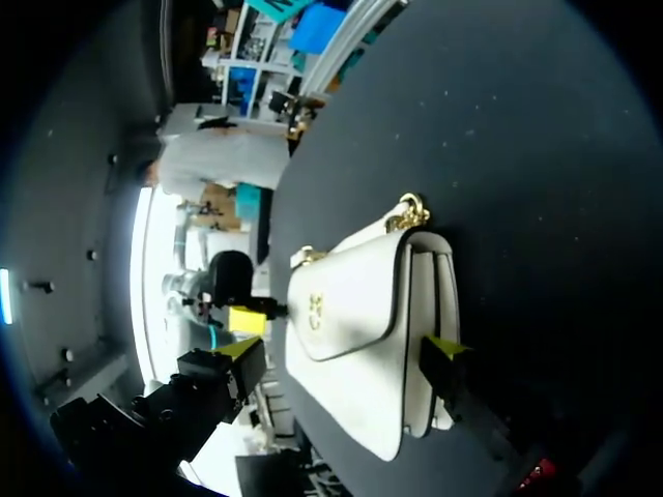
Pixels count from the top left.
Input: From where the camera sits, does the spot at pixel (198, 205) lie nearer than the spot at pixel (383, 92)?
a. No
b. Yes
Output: a
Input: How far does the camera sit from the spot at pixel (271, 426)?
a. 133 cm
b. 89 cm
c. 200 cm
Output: a
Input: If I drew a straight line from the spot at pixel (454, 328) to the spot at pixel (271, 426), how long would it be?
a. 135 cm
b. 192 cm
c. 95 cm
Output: b
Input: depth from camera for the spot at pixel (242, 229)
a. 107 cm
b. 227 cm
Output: b
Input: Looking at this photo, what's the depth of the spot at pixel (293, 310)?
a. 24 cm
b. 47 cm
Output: a
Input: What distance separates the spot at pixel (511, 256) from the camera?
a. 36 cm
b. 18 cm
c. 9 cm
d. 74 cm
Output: c
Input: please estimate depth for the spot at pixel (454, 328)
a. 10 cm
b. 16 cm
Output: a
